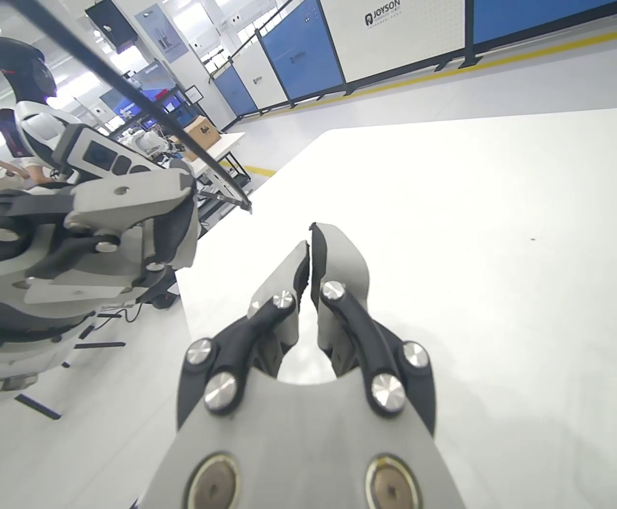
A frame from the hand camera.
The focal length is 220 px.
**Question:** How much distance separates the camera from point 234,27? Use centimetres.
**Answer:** 394.9

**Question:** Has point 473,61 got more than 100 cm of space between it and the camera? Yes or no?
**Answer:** yes

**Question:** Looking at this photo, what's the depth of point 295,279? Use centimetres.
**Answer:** 9.7

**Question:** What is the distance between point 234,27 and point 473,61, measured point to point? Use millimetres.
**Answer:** 4327

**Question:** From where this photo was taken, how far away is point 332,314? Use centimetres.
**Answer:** 8.3

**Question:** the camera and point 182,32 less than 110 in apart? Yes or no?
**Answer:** no

